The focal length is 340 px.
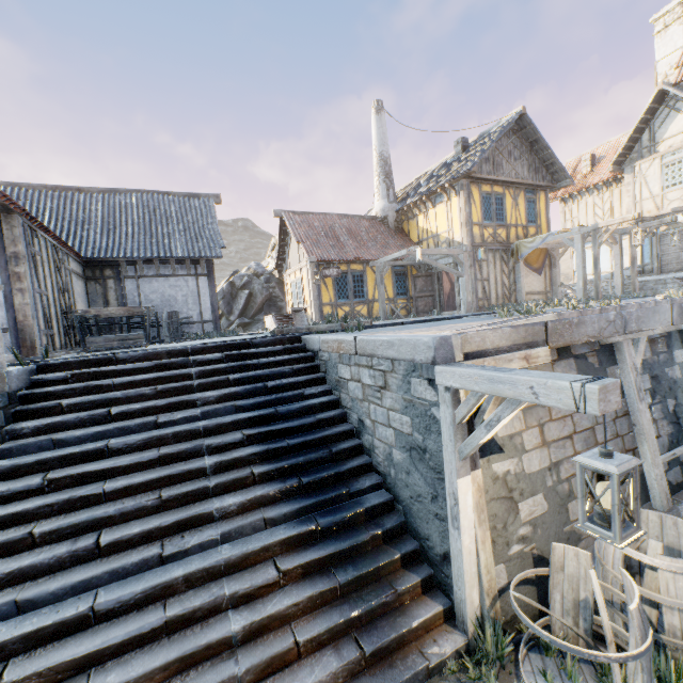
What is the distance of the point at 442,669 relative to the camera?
3.38m

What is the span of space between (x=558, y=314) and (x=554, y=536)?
2.71 meters

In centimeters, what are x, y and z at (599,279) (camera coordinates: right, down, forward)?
(1003, -243, 1330)

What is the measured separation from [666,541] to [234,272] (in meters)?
24.8

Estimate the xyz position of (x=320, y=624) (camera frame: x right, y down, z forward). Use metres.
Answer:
(-0.21, 2.82, 3.39)

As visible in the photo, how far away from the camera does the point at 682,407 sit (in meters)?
5.75

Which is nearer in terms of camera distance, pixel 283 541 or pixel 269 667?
pixel 269 667

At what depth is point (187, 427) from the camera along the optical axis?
4902 mm

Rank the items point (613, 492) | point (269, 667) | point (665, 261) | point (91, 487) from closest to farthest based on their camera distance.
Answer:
1. point (613, 492)
2. point (269, 667)
3. point (91, 487)
4. point (665, 261)

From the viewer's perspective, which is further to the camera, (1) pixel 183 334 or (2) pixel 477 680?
(1) pixel 183 334

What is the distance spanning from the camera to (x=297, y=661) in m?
3.24

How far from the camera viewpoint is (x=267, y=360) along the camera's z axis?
635cm

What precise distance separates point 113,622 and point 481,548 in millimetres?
3633

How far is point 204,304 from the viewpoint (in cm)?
1320

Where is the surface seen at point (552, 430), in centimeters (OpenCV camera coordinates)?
(270, 114, 438)

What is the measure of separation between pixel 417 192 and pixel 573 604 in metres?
17.9

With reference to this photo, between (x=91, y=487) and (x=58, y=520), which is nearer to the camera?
(x=58, y=520)

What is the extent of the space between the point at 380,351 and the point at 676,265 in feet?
68.9

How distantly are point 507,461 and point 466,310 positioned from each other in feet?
40.2

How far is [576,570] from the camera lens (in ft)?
11.1

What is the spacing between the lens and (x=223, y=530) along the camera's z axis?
154 inches

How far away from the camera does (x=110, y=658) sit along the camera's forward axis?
3027 millimetres

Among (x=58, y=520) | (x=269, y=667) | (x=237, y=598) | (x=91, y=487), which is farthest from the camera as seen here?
(x=91, y=487)
